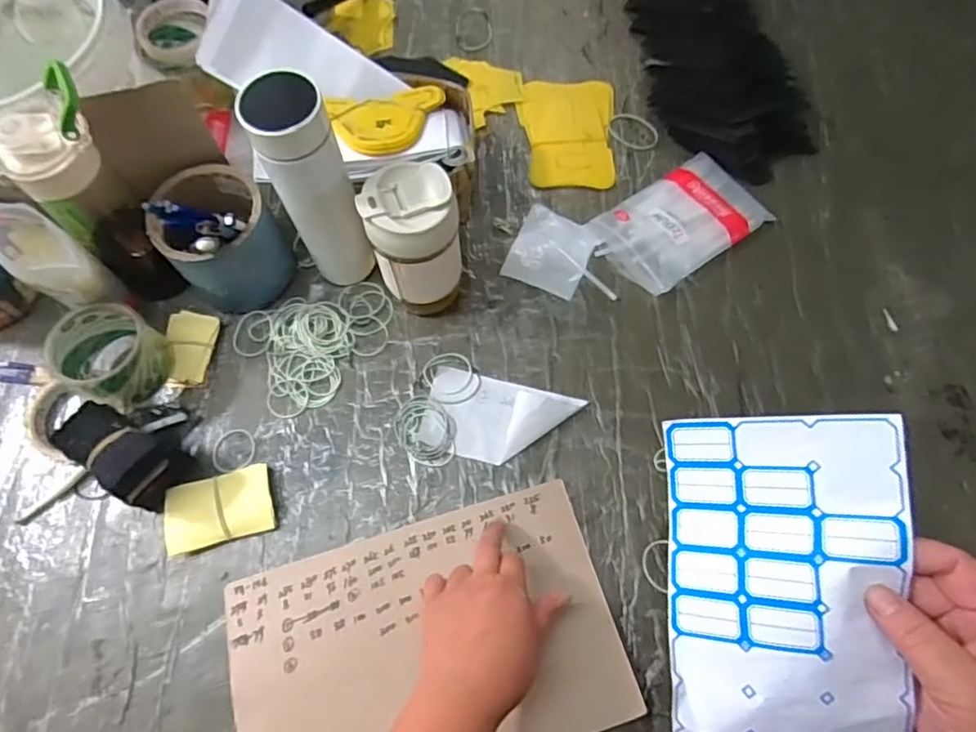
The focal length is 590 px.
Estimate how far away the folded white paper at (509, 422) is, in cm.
56.9
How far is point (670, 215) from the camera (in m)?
0.642
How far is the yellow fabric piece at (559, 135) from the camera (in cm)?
71.1
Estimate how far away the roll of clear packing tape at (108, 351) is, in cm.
56.3
